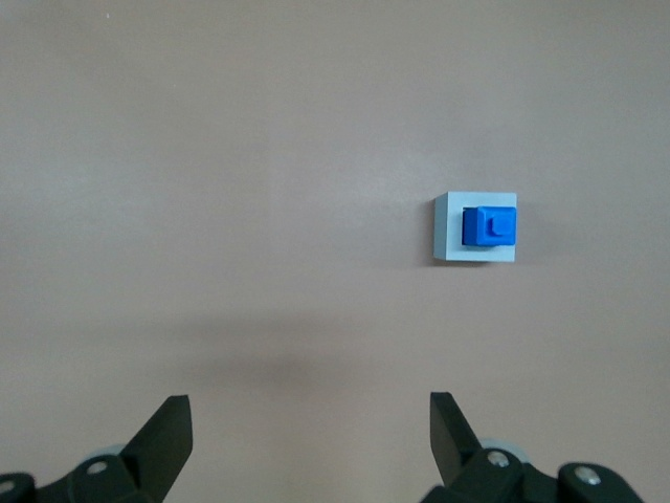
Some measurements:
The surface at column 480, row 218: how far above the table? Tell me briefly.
Its height is 13.4 centimetres.
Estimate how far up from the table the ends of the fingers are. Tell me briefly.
The tips are 45.6 centimetres up.
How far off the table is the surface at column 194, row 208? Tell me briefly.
It's 0.0 centimetres up.
